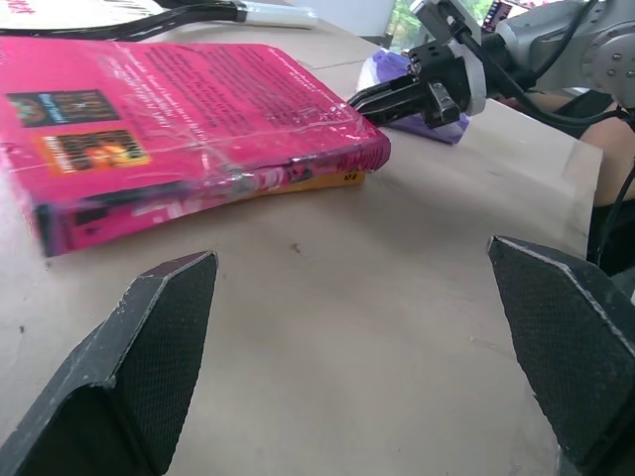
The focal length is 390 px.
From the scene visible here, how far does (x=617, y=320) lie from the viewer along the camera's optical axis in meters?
0.061

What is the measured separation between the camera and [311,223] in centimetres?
25.7

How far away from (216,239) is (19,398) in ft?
0.367

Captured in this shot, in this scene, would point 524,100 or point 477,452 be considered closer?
point 477,452

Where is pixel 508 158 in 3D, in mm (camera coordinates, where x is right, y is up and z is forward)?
(222, 95, 453)

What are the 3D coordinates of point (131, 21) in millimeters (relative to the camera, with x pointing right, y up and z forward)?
(-206, 243, 430)

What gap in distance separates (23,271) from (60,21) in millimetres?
332

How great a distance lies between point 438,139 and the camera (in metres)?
0.433

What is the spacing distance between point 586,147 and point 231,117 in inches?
22.00

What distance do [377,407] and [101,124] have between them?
19.5 cm

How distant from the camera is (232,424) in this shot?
14.6 cm

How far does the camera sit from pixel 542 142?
534mm

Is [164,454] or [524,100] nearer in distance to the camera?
[164,454]

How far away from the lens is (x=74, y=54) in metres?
0.242

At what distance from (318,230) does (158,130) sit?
11.1 centimetres

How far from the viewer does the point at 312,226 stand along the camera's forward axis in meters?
0.255

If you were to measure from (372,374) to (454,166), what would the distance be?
27.6 cm

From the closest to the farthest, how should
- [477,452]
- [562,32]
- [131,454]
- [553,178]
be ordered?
[131,454], [477,452], [562,32], [553,178]

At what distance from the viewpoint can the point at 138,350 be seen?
62 millimetres

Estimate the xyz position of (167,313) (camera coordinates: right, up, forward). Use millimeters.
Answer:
(-28, -14, 72)

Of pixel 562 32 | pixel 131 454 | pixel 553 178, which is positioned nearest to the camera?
pixel 131 454

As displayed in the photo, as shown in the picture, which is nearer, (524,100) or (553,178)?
(524,100)

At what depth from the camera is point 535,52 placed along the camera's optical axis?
29.4cm
